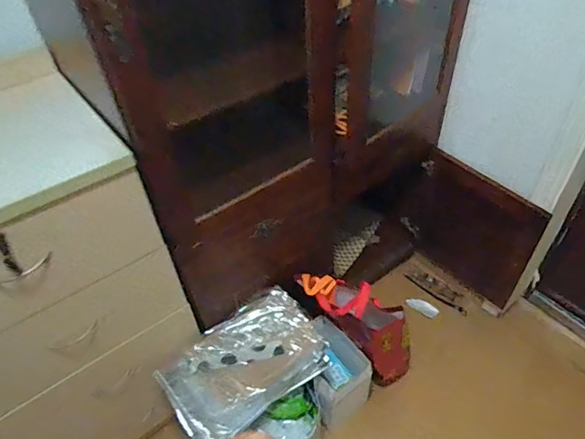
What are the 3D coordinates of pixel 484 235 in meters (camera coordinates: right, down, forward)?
(0.709, 0.059, 1.662)

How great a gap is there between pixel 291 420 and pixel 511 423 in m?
0.828

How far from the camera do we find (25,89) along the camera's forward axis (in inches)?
42.41

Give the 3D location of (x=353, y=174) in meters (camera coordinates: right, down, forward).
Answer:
(0.183, -0.132, 1.370)

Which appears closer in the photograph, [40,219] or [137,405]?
[40,219]

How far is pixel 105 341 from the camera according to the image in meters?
1.136

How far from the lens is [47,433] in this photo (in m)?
1.184

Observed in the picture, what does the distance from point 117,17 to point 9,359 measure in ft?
2.490

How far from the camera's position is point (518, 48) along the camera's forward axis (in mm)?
1204

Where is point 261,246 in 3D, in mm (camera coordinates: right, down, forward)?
(-84, 76, 1286)

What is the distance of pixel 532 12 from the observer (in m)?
1.132

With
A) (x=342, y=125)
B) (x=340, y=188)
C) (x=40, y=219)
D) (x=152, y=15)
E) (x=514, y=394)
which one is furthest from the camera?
(x=514, y=394)

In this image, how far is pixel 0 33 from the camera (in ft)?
3.124

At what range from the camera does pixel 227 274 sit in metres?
1.262

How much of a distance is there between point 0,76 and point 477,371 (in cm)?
173.8

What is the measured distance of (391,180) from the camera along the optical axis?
1.681 metres

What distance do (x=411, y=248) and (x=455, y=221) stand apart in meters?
0.223

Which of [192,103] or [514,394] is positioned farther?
[514,394]

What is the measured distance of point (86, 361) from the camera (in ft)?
3.730

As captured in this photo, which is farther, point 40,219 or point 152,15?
point 40,219

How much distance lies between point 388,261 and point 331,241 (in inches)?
17.39

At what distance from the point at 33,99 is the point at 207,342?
2.368 ft

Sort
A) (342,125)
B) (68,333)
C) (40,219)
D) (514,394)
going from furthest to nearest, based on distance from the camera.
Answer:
(514,394) → (342,125) → (68,333) → (40,219)
